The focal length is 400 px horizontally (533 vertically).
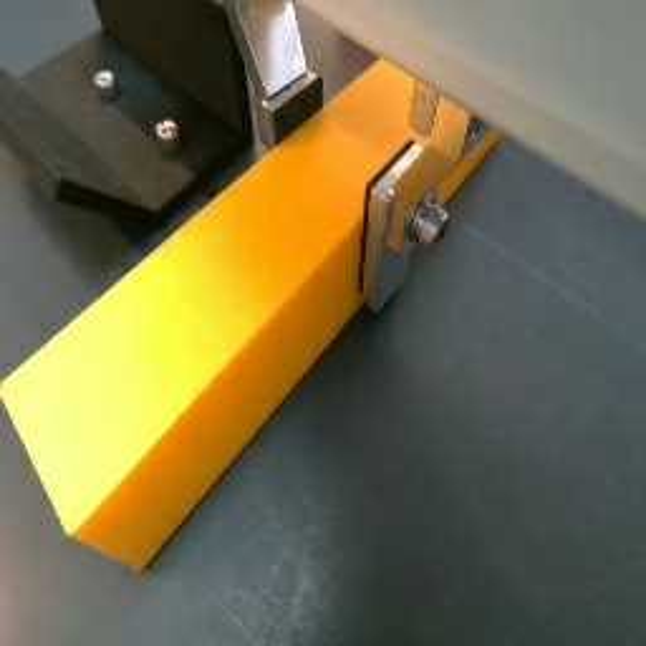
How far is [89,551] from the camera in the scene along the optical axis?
0.373ft

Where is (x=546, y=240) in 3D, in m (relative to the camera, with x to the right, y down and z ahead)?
(0.095, -0.025, 0.161)

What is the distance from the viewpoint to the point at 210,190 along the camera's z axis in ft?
0.578

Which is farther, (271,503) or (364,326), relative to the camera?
(364,326)

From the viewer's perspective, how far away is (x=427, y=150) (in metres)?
0.105

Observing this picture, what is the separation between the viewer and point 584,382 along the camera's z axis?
13.4cm

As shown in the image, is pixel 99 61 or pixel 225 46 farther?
pixel 99 61

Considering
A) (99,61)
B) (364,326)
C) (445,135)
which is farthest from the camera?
(99,61)

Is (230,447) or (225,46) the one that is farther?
(225,46)

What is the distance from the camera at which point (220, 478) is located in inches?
4.81

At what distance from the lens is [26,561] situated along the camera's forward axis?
0.113 meters

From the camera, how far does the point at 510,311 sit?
14.7 cm

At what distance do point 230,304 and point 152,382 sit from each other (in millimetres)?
23

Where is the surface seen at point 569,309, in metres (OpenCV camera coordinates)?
(0.095, -0.004, 0.146)

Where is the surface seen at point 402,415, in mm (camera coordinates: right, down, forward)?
(29, 23, 130)

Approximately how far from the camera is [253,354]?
101mm

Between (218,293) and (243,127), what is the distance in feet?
0.332

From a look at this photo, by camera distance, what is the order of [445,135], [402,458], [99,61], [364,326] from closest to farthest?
[445,135], [402,458], [364,326], [99,61]

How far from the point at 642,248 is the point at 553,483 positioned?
0.304 ft

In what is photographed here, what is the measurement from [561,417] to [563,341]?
0.023m

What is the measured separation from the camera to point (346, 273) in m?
0.123

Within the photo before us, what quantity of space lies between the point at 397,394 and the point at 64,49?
24.5cm
